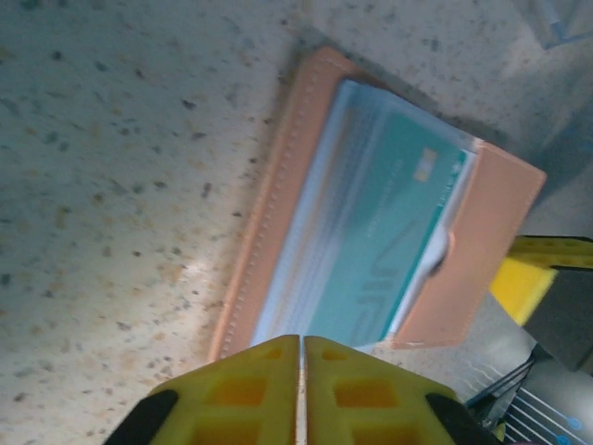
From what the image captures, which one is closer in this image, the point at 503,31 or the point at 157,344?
the point at 157,344

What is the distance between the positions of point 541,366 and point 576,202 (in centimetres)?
39.8

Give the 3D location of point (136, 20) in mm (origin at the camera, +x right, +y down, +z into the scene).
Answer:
(-31, -39, 69)

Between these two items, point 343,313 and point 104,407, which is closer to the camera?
point 104,407

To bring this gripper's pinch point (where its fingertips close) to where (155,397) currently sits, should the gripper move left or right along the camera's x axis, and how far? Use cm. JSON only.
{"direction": "left", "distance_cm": 2.5}

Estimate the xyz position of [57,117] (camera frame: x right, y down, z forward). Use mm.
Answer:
(-45, -20, 68)

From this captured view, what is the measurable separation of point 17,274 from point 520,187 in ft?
0.656

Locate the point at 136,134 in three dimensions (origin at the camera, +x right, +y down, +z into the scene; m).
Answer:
(-0.035, -0.019, 0.078)

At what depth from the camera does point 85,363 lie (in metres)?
0.091

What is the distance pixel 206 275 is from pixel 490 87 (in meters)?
0.152

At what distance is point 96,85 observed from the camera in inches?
2.73

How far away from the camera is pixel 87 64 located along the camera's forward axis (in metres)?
0.067

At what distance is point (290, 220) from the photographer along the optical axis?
114mm

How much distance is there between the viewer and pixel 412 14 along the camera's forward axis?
0.115 meters

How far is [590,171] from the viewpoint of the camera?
0.349 m

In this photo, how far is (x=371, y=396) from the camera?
0.070m

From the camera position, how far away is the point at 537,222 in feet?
0.991

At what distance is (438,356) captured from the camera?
0.902ft

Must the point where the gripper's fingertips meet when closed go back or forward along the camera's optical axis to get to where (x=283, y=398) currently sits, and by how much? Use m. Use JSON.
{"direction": "back", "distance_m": 0.032}

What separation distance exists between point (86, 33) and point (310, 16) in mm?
54

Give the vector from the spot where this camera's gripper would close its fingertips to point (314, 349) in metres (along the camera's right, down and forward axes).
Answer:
(0.003, -0.006, -0.013)

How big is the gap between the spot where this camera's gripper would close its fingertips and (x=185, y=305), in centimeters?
3.6

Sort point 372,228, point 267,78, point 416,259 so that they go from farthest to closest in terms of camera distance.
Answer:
point 416,259 → point 372,228 → point 267,78

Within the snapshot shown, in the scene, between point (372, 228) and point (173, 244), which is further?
point (372, 228)

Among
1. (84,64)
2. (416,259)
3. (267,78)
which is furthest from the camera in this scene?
(416,259)

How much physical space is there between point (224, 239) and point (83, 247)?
0.118ft

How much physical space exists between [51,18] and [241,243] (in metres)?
0.067
